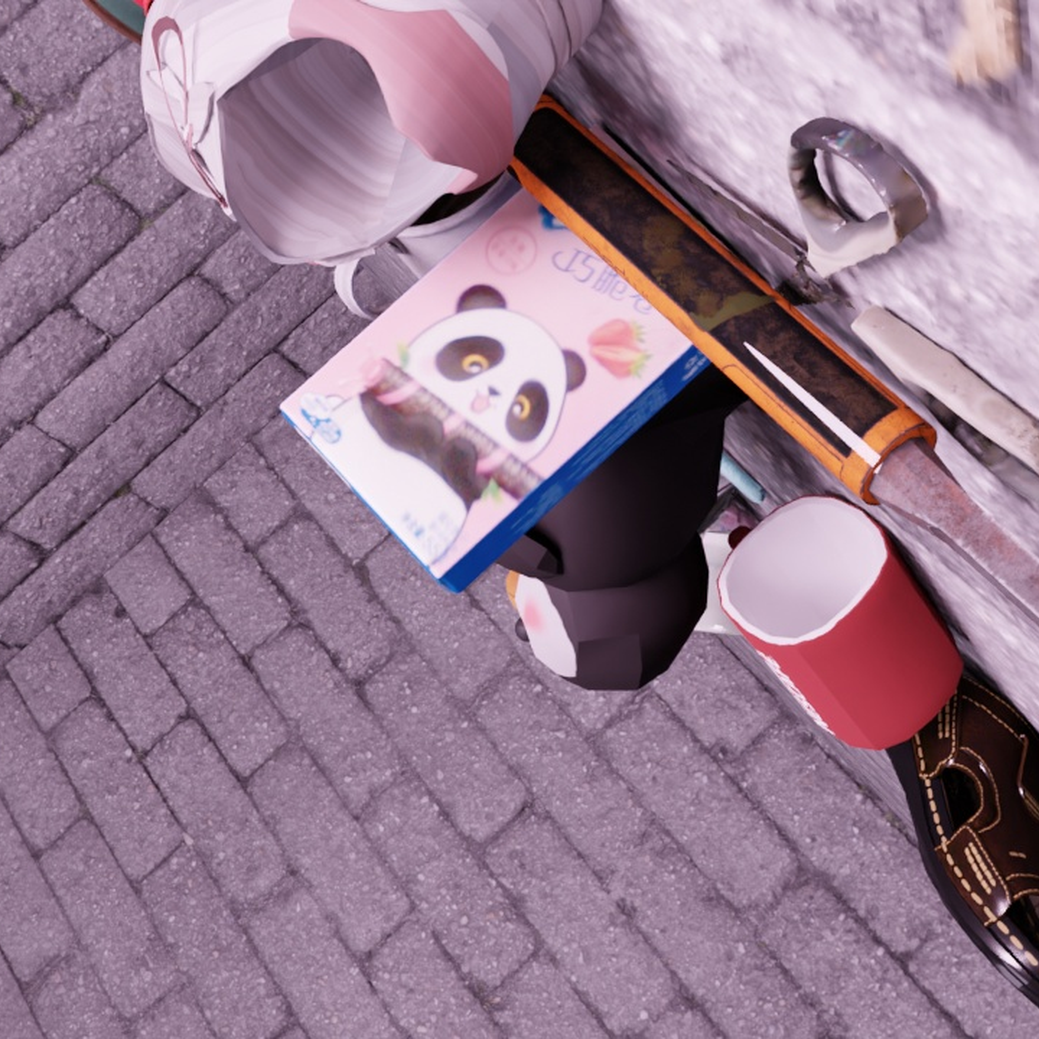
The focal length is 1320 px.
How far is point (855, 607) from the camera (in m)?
0.61
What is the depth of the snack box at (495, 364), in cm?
46.9
